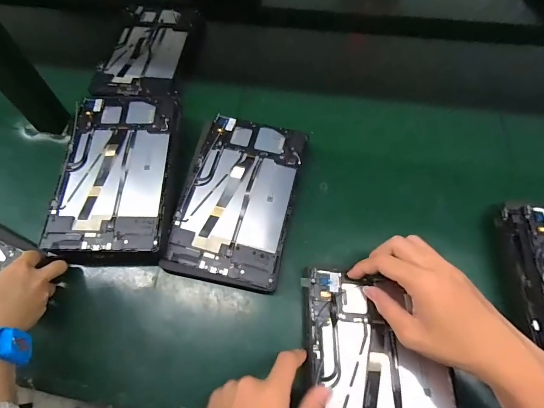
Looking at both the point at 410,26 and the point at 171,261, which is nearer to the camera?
the point at 171,261

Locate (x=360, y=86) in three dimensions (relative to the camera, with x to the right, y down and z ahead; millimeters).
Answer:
(191, -260, 703)

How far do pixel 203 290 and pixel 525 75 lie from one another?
2.252 feet

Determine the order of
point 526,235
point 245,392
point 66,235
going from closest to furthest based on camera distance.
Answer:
point 245,392 < point 66,235 < point 526,235

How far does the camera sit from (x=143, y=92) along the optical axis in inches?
19.63

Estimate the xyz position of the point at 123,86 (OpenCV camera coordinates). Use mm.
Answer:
(-260, -205, 505)

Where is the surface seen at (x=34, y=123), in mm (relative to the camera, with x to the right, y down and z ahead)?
(-379, -128, 446)

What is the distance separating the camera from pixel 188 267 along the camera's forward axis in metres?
0.378

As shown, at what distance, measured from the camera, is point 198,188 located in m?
0.426

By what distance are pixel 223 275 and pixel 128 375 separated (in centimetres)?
17.2

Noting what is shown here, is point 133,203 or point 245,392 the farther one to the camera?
point 133,203

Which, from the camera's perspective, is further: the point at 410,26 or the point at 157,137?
the point at 410,26

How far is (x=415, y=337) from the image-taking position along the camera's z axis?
1.025 feet

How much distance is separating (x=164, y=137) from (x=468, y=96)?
1.988 ft

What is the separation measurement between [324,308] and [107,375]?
28.1 cm

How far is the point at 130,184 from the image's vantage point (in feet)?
1.281

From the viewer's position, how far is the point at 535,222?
412 millimetres

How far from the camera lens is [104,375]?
1.181ft

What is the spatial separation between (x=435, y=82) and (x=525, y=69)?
0.453ft

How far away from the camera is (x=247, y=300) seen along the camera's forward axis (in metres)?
0.393

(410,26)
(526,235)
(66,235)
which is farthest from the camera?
(410,26)

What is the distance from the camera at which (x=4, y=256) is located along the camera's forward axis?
373 millimetres

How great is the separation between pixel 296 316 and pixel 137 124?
0.350 meters
